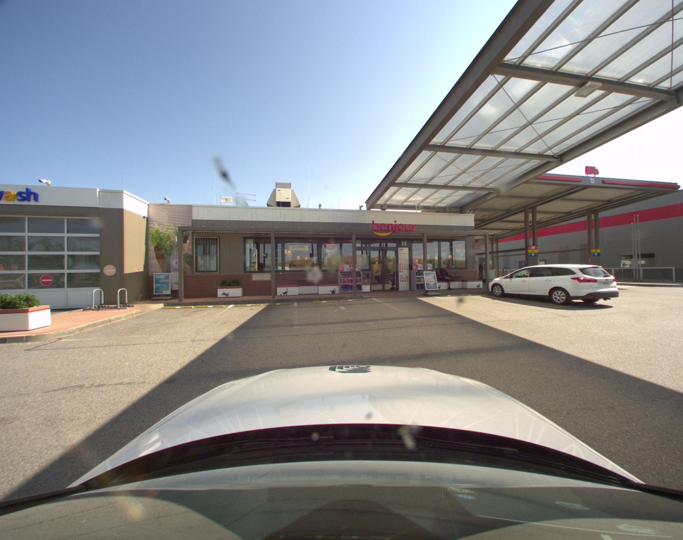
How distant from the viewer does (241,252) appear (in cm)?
1257

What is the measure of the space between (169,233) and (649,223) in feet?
117

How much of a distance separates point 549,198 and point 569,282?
11.2m

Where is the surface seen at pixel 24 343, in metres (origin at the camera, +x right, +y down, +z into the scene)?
(-6.53, 1.50, 5.40)

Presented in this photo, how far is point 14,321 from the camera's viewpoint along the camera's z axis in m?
5.86

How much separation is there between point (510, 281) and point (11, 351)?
15.0 metres

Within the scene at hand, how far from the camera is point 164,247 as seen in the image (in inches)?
468

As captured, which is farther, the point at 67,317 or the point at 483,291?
the point at 483,291

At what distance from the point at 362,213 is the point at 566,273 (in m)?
9.00

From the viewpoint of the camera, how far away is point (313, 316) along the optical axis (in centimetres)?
780

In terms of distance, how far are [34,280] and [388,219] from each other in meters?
17.0

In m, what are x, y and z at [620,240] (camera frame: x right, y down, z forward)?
(25.91, -2.66, 23.21)

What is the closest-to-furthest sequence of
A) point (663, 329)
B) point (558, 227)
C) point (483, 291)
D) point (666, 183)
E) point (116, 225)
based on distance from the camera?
point (663, 329), point (116, 225), point (483, 291), point (666, 183), point (558, 227)

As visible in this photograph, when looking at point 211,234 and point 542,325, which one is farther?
point 211,234

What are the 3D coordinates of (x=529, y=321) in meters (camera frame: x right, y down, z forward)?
(5.04, 1.35, 6.76)

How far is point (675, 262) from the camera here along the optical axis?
19878 mm

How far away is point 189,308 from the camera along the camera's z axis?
9.73 meters

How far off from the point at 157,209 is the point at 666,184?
29522mm

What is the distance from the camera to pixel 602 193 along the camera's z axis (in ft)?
56.9

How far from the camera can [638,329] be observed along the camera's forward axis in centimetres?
572

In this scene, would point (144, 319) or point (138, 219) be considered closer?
point (144, 319)

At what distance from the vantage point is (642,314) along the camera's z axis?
728 cm

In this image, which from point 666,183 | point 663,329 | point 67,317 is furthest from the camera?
point 666,183
